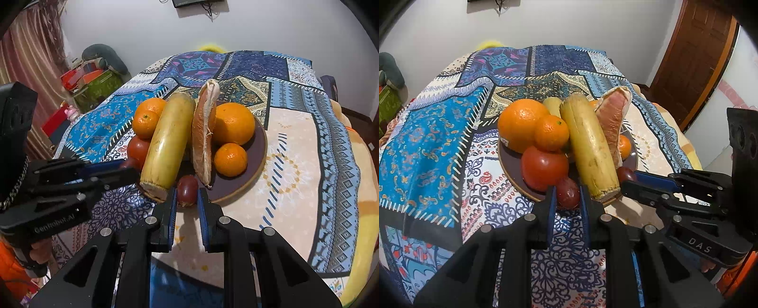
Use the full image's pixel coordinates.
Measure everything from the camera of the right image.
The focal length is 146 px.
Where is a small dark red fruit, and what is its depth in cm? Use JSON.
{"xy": [568, 195], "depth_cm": 12.2}
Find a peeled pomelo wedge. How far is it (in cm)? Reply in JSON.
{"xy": [614, 118], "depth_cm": 14.8}
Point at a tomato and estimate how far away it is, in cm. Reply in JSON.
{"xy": [543, 167], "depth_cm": 12.8}
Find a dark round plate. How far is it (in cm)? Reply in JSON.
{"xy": [508, 163], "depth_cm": 15.7}
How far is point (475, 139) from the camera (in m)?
0.181
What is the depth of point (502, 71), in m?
0.324
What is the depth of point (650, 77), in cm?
175.0
